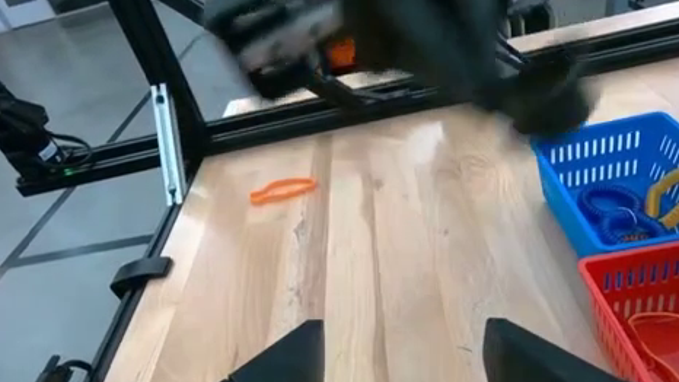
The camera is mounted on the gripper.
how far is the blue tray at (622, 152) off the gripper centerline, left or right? right 0.223 meters
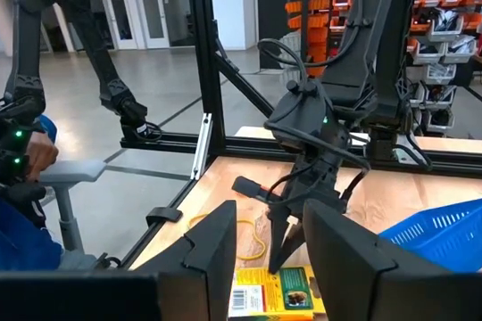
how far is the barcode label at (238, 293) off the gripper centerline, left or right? left 0.014 meters
